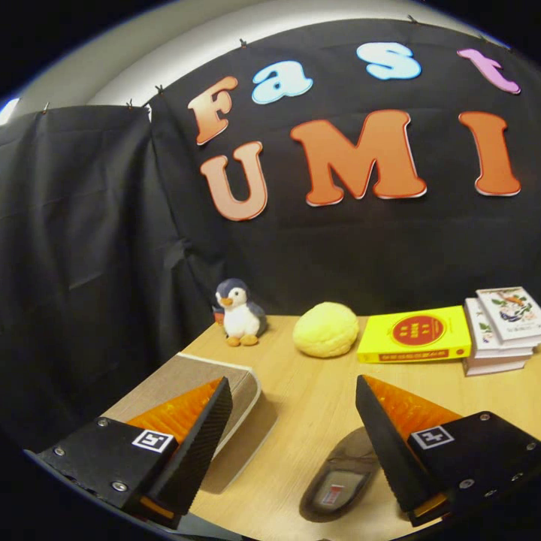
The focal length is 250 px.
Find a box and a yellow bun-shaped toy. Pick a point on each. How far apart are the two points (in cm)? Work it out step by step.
Box: at (423, 335), depth: about 52.7 cm
Yellow bun-shaped toy: at (326, 327), depth: about 59.3 cm
Gap in the image plane: about 23.2 cm
Depth gap = 59.3 - 52.7 = 6.6 cm
Distance = sqrt(gap in the image plane^2 + depth gap^2) = sqrt(23.2^2 + 6.6^2) = 24.1 cm
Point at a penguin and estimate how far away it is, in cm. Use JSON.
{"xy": [246, 321], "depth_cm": 73.2}
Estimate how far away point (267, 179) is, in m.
0.80
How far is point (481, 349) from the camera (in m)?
0.41
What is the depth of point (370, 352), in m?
0.54
